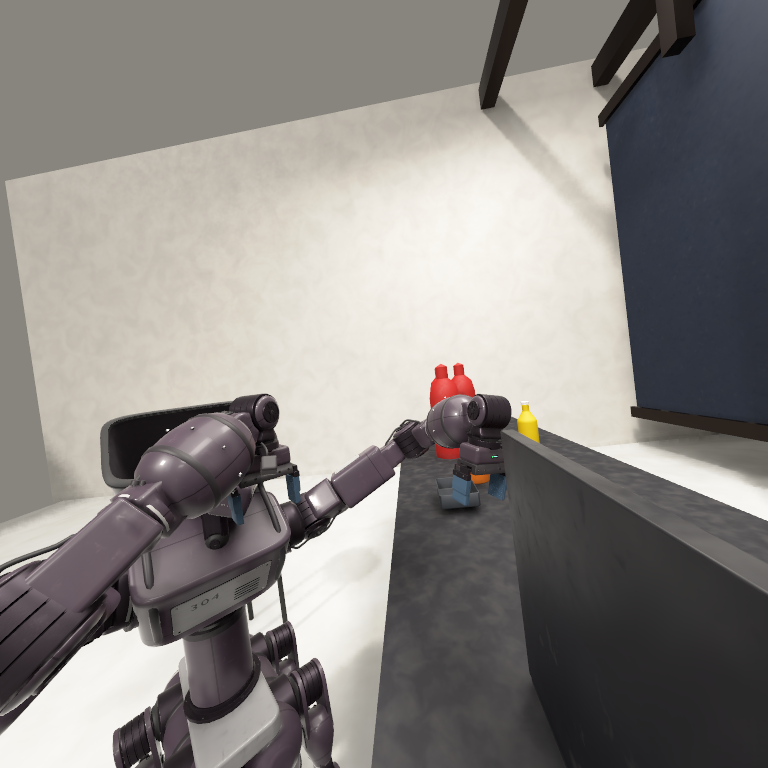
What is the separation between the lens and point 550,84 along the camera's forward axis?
173.40 inches

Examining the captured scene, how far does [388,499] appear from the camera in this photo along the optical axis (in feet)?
11.60

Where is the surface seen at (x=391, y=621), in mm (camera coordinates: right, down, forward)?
(16, 497, 631)

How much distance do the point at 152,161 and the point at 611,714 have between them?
23.971ft

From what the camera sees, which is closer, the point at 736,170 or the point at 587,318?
the point at 736,170

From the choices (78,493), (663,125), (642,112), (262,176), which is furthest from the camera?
(78,493)

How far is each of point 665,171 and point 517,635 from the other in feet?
15.28

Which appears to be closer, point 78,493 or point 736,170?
point 736,170

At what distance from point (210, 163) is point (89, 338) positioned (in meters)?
3.57

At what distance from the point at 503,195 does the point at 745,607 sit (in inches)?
216.78

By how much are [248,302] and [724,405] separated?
600.4 centimetres

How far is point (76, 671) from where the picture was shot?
5.560 ft

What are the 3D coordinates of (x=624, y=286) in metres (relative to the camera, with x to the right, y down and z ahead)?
(3.164, -1.283, 3.969)

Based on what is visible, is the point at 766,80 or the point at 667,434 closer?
the point at 766,80

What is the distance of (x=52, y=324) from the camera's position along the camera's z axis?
5.19 meters

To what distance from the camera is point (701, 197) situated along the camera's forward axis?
2856 mm

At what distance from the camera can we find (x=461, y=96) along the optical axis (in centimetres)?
451.4

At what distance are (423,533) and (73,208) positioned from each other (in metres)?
7.60

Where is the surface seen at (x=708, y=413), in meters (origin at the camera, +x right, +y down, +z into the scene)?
(3.282, 0.298, 3.051)

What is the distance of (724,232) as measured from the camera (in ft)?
8.85

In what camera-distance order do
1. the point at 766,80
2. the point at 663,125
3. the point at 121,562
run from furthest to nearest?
the point at 663,125 → the point at 766,80 → the point at 121,562

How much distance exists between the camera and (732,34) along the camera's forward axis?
245.4 cm

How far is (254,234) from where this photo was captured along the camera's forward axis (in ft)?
15.89
